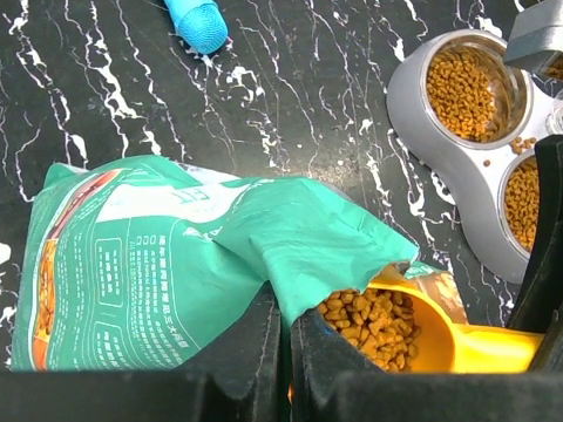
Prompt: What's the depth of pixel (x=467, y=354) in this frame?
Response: It's about 195 millimeters away.

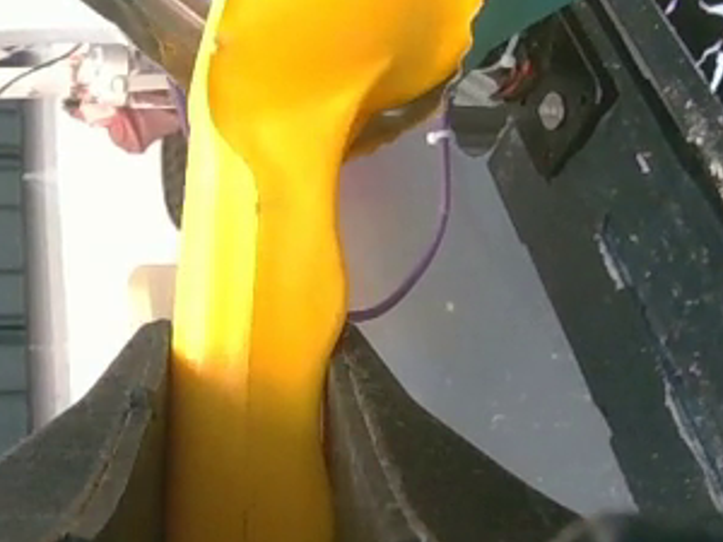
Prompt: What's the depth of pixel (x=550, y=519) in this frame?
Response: It's about 78 millimeters away.

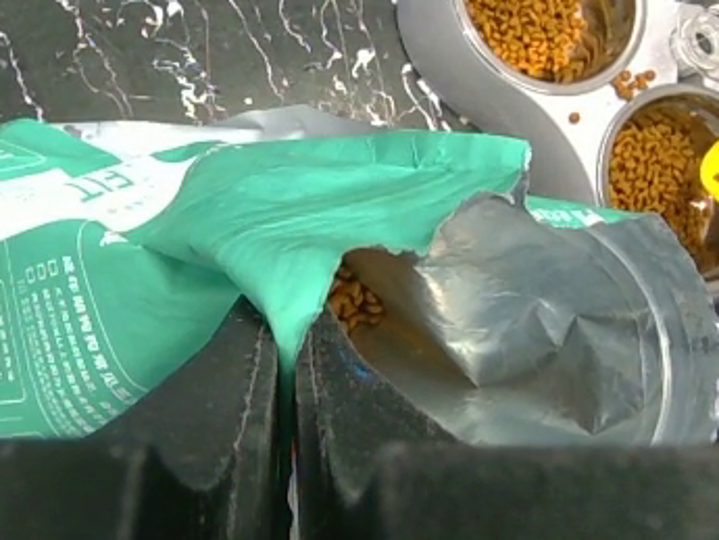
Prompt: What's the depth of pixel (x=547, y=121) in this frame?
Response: It's about 505 millimeters away.

